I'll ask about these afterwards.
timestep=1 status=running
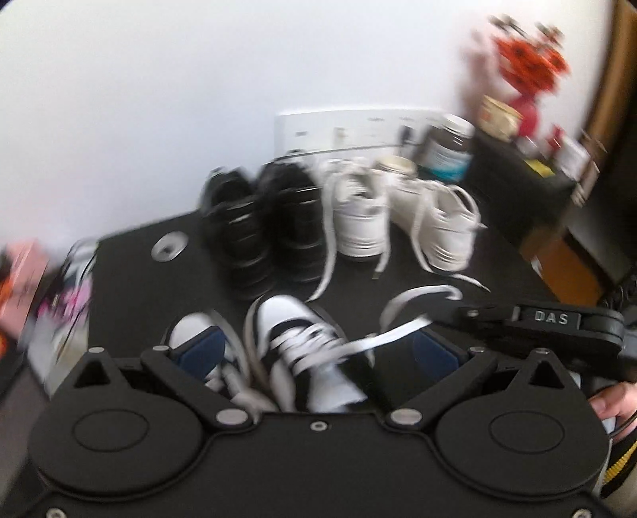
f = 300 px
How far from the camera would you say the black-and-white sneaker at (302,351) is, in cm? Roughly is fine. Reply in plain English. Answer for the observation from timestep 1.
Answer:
Approximately 25 centimeters.
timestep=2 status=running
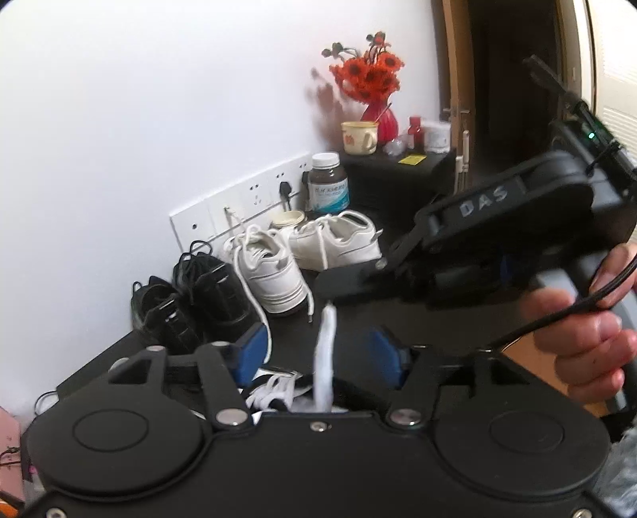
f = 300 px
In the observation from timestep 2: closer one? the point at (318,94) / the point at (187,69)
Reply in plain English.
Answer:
It's the point at (187,69).
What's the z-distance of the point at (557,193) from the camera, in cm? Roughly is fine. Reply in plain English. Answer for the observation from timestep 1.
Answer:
Roughly 50 centimeters from the viewpoint.
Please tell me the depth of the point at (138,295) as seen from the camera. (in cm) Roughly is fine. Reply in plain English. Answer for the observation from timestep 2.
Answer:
Its depth is about 39 centimeters.
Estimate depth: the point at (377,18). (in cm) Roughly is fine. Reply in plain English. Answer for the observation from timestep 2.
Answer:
It's about 84 centimeters away.
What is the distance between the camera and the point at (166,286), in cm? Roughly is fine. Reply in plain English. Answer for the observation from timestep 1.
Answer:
About 43 centimeters from the camera.
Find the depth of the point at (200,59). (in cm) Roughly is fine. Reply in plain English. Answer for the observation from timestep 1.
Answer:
Roughly 38 centimeters.
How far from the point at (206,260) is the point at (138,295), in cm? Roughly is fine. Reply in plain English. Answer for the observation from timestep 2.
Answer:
Best guess: 13 centimeters.
